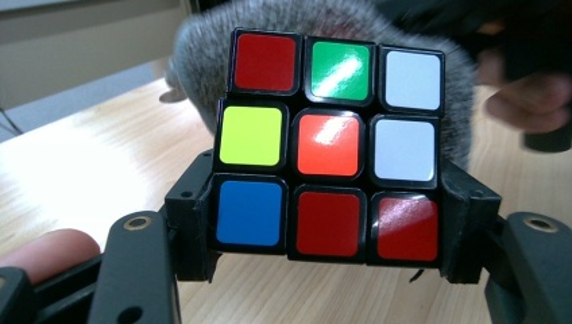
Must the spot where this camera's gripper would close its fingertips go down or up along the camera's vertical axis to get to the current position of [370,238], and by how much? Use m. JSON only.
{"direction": "down", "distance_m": 0.018}

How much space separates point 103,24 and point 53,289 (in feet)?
5.536

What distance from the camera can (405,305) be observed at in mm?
179

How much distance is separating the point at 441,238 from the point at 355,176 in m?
0.028

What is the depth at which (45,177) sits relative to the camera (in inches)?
11.75

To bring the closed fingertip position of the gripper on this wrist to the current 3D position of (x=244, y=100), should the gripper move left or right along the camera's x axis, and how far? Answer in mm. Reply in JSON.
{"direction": "left", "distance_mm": 21}

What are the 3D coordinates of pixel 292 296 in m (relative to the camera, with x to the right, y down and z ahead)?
(0.004, 0.086, 0.187)

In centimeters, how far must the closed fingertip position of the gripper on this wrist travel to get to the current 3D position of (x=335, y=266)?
11.8

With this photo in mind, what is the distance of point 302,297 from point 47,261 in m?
0.151

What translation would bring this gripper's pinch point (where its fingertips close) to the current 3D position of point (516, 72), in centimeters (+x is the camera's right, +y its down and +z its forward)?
(9.6, -4.3, 2.2)

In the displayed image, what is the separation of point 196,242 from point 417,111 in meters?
0.067

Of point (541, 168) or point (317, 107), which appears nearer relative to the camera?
point (317, 107)

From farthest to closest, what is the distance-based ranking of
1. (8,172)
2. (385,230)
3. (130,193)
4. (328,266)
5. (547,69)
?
(8,172), (130,193), (328,266), (547,69), (385,230)

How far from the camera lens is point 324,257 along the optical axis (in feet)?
0.252

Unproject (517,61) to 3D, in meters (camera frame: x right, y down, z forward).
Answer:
(0.105, -0.046, 0.131)

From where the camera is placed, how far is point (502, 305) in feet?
0.209

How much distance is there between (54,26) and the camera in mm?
1225

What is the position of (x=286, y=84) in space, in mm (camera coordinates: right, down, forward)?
(0, -21, 79)

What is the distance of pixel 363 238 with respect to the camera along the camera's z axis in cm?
7.7

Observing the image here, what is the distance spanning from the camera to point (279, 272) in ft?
0.661

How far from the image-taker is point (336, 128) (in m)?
0.079

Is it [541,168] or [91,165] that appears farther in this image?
[91,165]

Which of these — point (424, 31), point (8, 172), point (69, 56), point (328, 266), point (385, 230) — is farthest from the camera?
point (69, 56)

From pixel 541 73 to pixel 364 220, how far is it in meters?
0.130

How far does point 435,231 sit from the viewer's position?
0.076m

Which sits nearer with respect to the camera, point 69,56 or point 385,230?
point 385,230

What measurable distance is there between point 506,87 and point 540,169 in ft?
0.602
